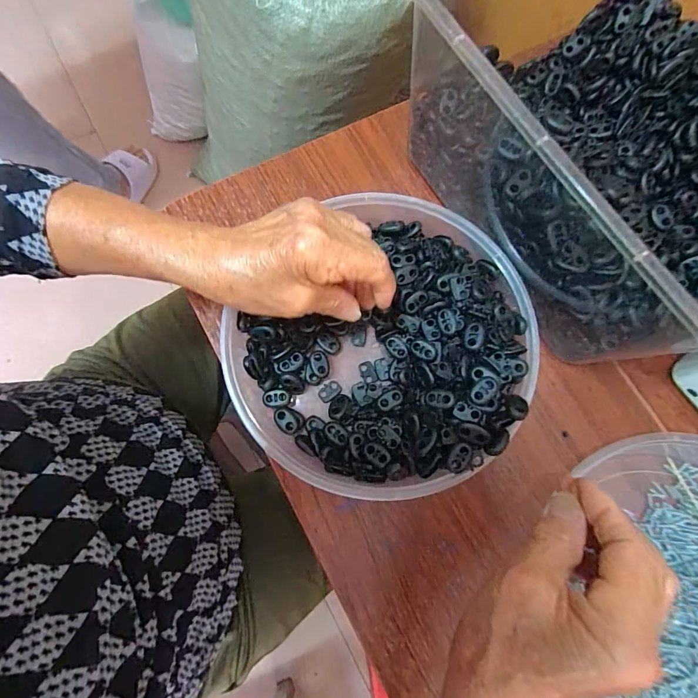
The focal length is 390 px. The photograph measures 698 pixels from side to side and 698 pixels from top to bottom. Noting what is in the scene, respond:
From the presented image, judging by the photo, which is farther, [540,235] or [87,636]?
[540,235]

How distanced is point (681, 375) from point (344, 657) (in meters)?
0.79

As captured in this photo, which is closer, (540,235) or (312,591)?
(540,235)

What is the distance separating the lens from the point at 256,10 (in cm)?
49.0

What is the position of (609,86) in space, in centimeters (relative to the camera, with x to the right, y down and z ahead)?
(23.9, -24.1, 35.6)

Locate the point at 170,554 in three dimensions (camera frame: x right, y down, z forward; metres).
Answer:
(-0.128, 0.148, 0.279)

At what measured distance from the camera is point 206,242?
229mm

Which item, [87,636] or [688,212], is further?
[688,212]

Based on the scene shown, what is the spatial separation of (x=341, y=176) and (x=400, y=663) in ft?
1.31

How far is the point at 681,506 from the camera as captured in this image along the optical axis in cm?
30.1

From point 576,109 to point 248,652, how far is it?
60.4 cm

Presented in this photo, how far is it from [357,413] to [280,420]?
5.8 cm

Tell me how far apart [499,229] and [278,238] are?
0.18 m

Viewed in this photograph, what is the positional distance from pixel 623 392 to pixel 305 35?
0.55 m

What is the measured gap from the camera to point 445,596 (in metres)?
0.28

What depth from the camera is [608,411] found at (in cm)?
32.3

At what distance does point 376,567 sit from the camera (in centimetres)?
28.6

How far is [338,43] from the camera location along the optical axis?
1.625 ft

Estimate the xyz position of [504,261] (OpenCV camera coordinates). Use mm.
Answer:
(121, -68, 301)

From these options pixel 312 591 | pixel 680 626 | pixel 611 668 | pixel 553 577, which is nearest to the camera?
pixel 611 668

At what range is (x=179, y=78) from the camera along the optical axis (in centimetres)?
82.3

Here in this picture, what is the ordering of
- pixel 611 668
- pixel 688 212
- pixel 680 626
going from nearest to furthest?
1. pixel 611 668
2. pixel 680 626
3. pixel 688 212

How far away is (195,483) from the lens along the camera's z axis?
325mm
